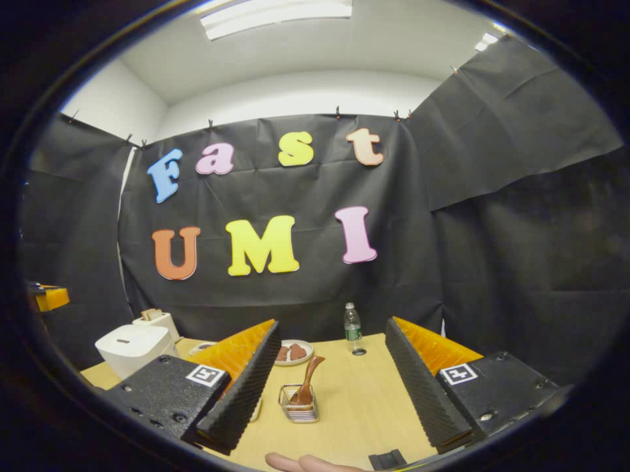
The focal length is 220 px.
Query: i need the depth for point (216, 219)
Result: The image puts point (216, 219) at a depth of 98.2 centimetres.
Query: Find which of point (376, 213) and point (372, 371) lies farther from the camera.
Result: Given point (376, 213) and point (372, 371), the farther one from the lens is point (376, 213).
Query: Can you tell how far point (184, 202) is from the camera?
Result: The distance between the lens and point (184, 202) is 96.9 centimetres.
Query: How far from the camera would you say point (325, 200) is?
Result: The image puts point (325, 200) at a depth of 106.3 centimetres.
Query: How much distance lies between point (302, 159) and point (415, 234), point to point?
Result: The distance of point (302, 159) from point (415, 234) is about 76.2 centimetres.
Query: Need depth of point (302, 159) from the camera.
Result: Measured from the camera, point (302, 159) is 111.4 centimetres away.
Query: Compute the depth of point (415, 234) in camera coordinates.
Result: From where the picture was taken, point (415, 234) is about 100.7 centimetres away.
